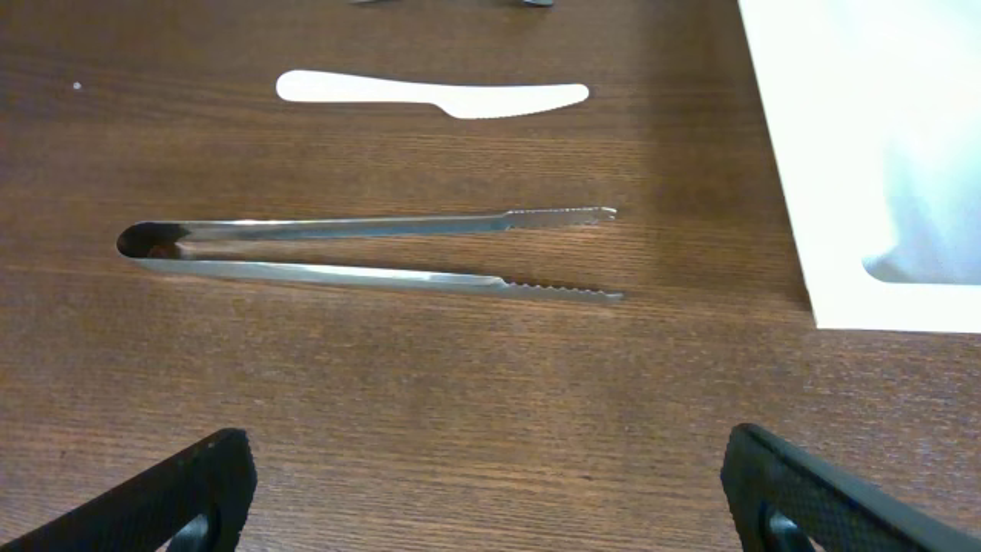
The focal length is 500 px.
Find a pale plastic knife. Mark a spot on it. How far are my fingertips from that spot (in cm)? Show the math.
Where the fingertips would meet: at (487, 453), depth ~ 9.5 cm
Pale plastic knife: at (468, 101), depth ~ 26.7 cm
Ahead = object depth - fingertip depth = 26.7 - 9.5 = 17.2 cm
Right of the fingertips ~ -1.2 cm
Down from the fingertips ~ -12.8 cm
Distance = sqrt(ahead**2 + right**2 + down**2) = sqrt(17.2**2 + (-1.2)**2 + (-12.8)**2) = 21.5 cm
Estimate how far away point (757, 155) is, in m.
0.233
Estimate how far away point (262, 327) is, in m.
0.220
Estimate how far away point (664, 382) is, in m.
0.191
